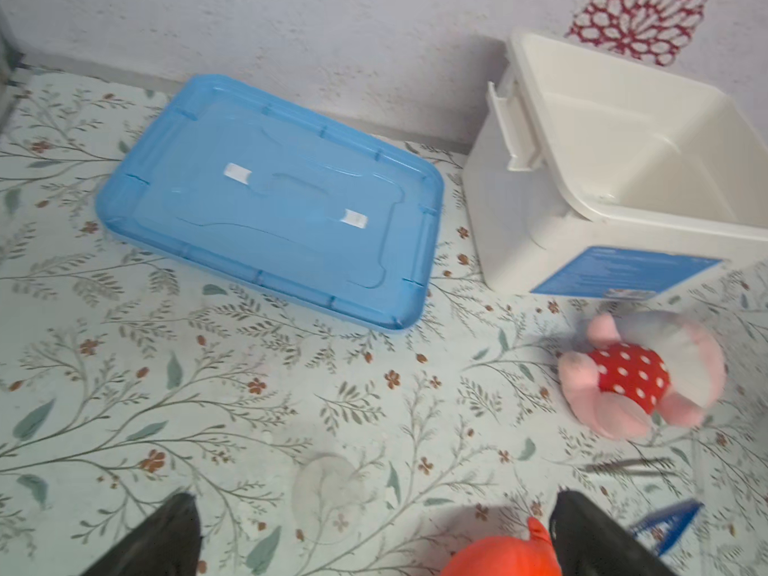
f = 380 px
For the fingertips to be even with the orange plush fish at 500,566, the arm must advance 4.1 inches.
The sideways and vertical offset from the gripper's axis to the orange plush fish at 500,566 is 3.6 inches right and 8.0 inches down.
